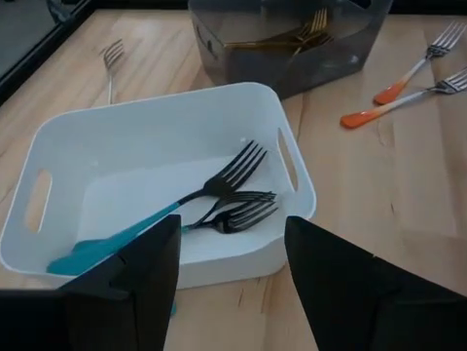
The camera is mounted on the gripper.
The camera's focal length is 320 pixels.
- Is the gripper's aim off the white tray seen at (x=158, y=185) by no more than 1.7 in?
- No
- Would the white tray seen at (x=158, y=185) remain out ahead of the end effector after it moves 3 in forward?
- Yes
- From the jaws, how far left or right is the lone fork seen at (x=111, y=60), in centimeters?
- 15.4 cm to the left
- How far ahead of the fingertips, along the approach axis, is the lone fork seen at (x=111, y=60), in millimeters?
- About 390 mm
